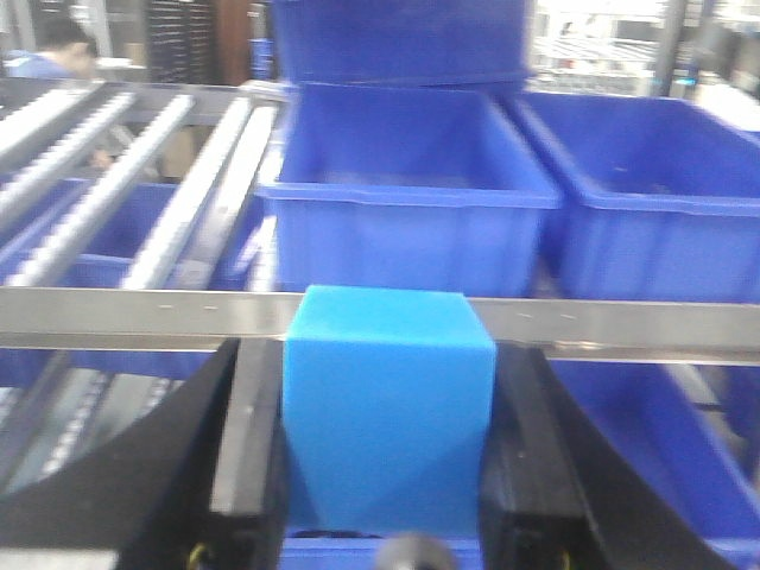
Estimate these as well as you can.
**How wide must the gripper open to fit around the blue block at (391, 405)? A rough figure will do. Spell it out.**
Four centimetres.

